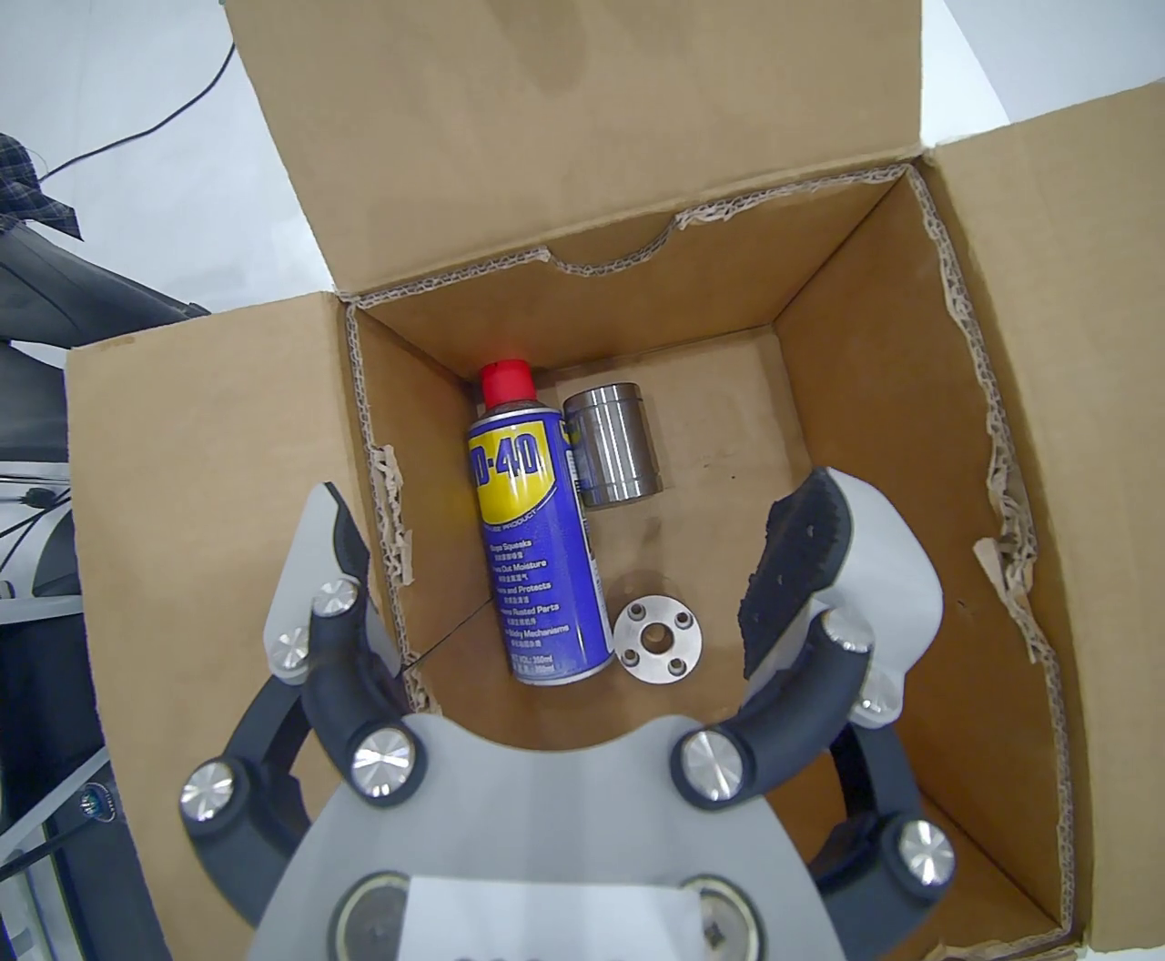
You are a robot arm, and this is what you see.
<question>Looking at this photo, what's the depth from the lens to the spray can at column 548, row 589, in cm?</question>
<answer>24.6 cm from the camera.</answer>
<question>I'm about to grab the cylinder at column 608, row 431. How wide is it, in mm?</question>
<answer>Best guess: 47 mm.</answer>
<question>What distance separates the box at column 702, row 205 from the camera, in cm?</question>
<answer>About 15.6 cm.</answer>
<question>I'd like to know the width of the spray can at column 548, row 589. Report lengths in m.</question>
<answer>Something like 0.058 m.</answer>
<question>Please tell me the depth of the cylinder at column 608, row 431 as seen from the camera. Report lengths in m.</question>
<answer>Its depth is about 0.256 m.</answer>
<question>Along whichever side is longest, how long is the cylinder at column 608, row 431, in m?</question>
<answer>I'd put the cylinder at column 608, row 431 at 0.070 m.</answer>
